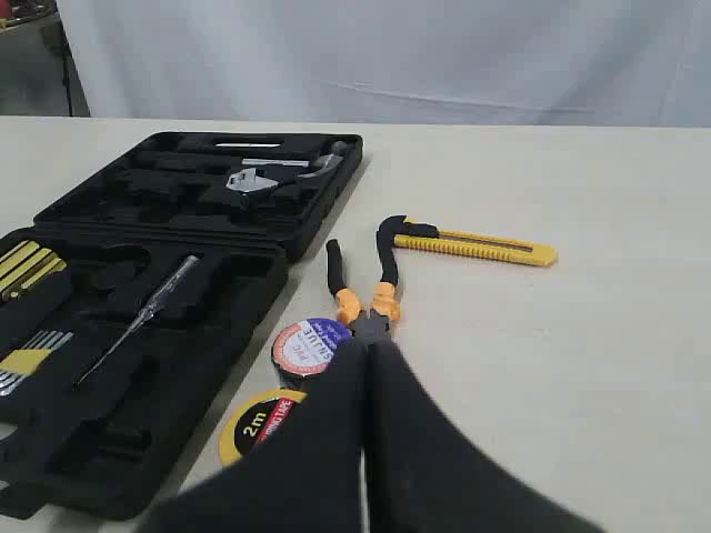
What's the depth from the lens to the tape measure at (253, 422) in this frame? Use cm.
~30 cm.
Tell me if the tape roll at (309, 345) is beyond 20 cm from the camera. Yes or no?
Yes.
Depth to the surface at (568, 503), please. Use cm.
~26 cm.
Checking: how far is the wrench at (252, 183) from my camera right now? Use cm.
~51 cm.
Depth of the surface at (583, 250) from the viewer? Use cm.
~42 cm.
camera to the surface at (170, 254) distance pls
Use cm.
~43 cm.
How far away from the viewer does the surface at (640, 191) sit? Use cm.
~49 cm.
